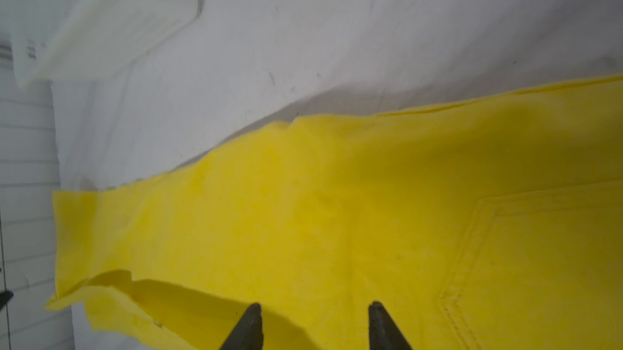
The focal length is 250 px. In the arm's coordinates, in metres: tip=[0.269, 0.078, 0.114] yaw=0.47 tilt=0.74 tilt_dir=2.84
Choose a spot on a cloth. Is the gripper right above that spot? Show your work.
Cloth: pixel (353, 202)
Going straight down, the gripper lands at: (383, 253)
Error right in the picture ≈ -0.021 m
Error up in the picture ≈ 0.032 m
Picture right, in the arm's axes = (cos(yaw), sin(yaw)) = (cos(0.47), sin(0.47)) = (0.892, 0.453)
Picture up, in the arm's axes = (-sin(yaw), cos(yaw)) = (-0.453, 0.892)
Move = error right × picture right + error up × picture up = -0.021 × (0.892, 0.453) + 0.032 × (-0.453, 0.892) = (-0.033, 0.019) m
Target = tip + move = (0.269, 0.078) + (-0.033, 0.019) = (0.236, 0.097) m
Distance to move = √((-0.033)² + 0.019²) = 0.038 m
Lined up (within 0.02 m)? 0.038 ≥ 0.02, so no
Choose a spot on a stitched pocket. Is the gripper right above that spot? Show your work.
Stitched pocket: pixel (567, 279)
Going straight down, the gripper lands at: (383, 253)
Error right in the picture ≈ 0.091 m
Error up in the picture ≈ 0.001 m
Picture right, in the arm's axes = (cos(yaw), sin(yaw)) = (cos(0.47), sin(0.47)) = (0.892, 0.453)
Picture up, in the arm's axes = (-sin(yaw), cos(yaw)) = (-0.453, 0.892)
Move = error right × picture right + error up × picture up = 0.091 × (0.892, 0.453) + 0.001 × (-0.453, 0.892) = (0.081, 0.042) m
Target = tip + move = (0.269, 0.078) + (0.081, 0.042) = (0.350, 0.120) m
Distance to move = √(0.081² + 0.042²) = 0.091 m
Lined up (within 0.02 m)? 0.091 ≥ 0.02, so no
